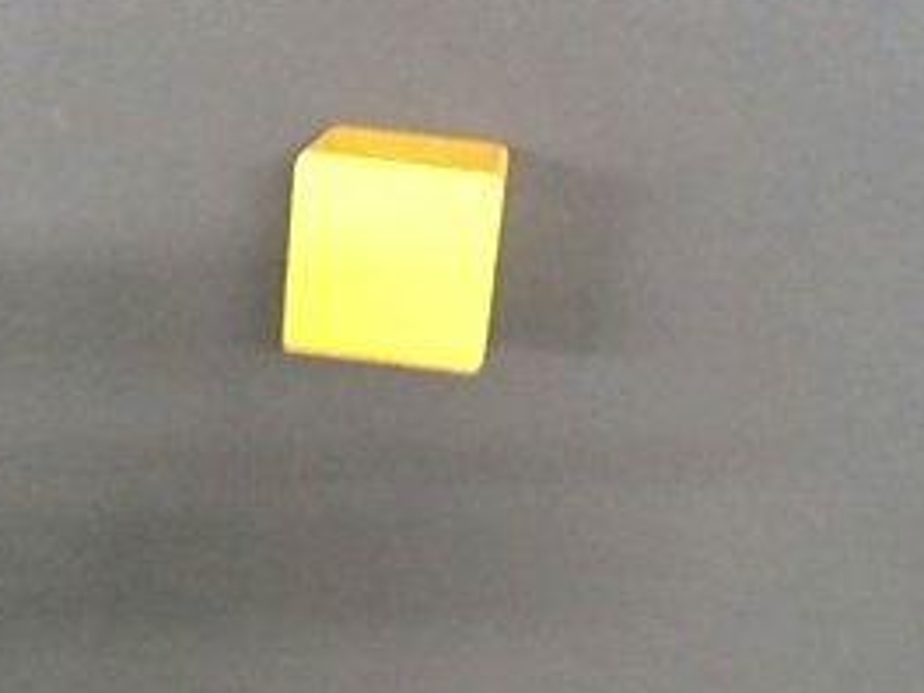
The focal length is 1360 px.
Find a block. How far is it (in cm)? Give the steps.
Location: (393, 215)
Endpoints: (291, 236), (496, 260)
Size in pixels = √((496 - 291)² + (260 - 236)²) = 206 px
Actual size ≈ 5.0 cm
Distance from the camera = focal length × actual size / size in pixels = 1360 × 5.0 / 206 = 33.0 cm
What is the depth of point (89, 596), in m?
0.416
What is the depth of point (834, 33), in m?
0.359
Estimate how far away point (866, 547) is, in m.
0.399
